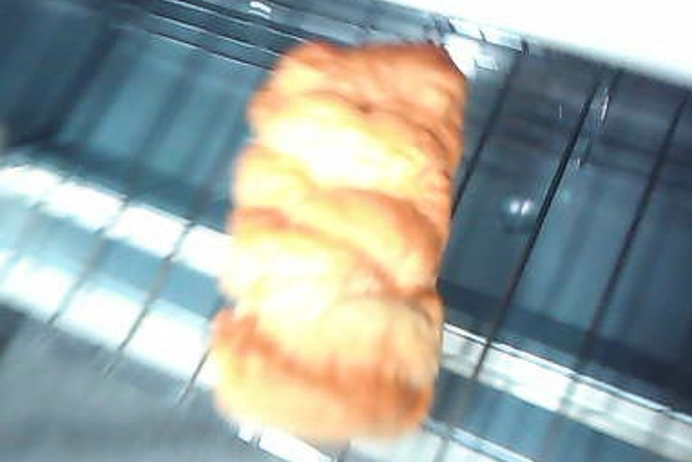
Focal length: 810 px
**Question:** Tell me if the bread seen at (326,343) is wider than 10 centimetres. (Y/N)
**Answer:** N

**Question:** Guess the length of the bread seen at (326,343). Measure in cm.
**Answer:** approximately 9.4 centimetres

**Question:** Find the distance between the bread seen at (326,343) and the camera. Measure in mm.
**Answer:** approximately 180 millimetres

